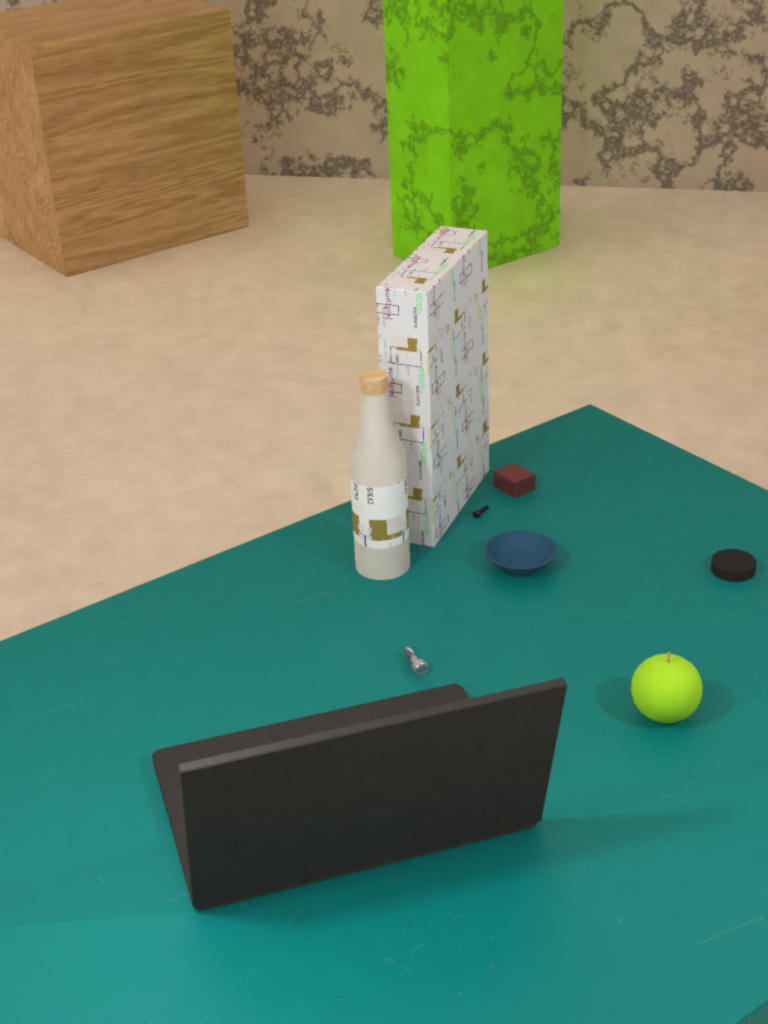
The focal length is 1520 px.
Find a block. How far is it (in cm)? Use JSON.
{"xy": [514, 480], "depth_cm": 177.5}
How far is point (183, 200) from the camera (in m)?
4.440
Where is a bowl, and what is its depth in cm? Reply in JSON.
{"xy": [521, 551], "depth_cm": 167.5}
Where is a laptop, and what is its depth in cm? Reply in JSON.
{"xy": [357, 787], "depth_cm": 117.6}
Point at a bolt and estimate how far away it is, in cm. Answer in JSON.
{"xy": [416, 663], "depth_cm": 148.7}
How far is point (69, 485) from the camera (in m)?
3.259
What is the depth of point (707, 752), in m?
1.376
